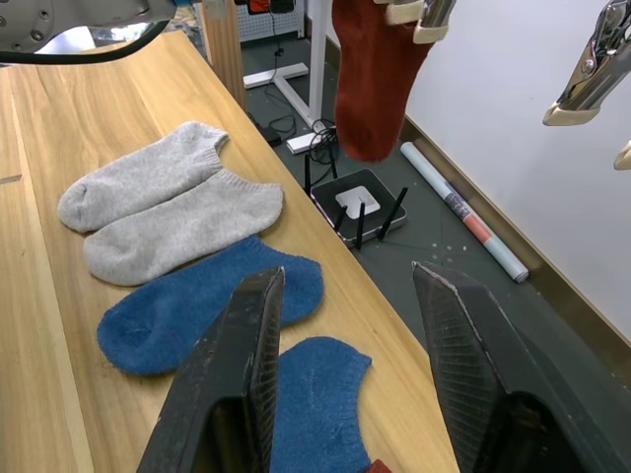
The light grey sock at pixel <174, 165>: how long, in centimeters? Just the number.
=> 18.8
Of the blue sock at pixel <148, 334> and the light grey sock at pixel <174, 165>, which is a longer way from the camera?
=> light grey sock
